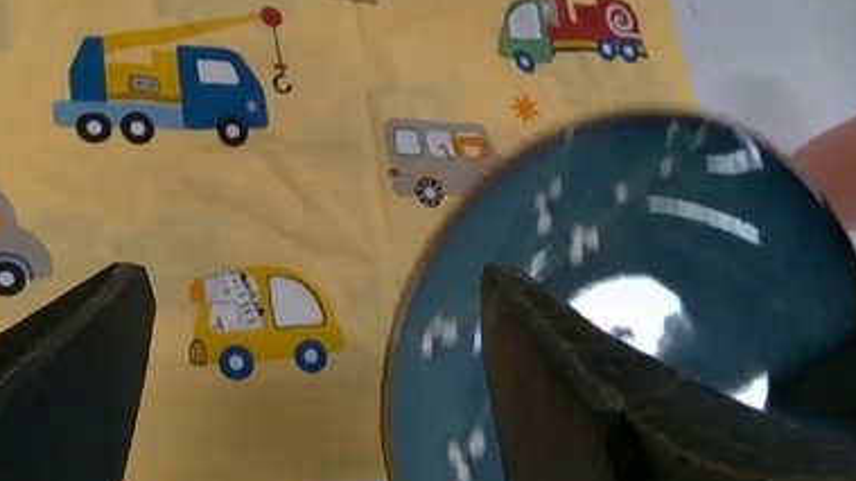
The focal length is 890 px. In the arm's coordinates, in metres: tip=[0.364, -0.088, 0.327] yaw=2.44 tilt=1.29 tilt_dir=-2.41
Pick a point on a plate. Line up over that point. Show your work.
Plate: pixel (662, 222)
Spot straight below the gripper: (69, 439)
Error right in the image ≈ 0.187 m
Error up in the image ≈ 0.069 m
Image right, in the arm's axes = (cos(yaw), sin(yaw)) = (cos(2.44), sin(2.44)) = (-0.764, 0.645)
Image up, in the arm's axes = (-sin(yaw), cos(yaw)) = (-0.645, -0.764)
Move = error right × image right + error up × image up = 0.187 × (-0.764, 0.645) + 0.069 × (-0.645, -0.764) = (-0.187, 0.068) m
Target = tip + move = (0.364, -0.088) + (-0.187, 0.068) = (0.177, -0.020) m
Distance to move = √((-0.187)² + 0.068²) = 0.199 m
Lined up before moving (within 0.02 m)? 0.199 ≥ 0.02, so no
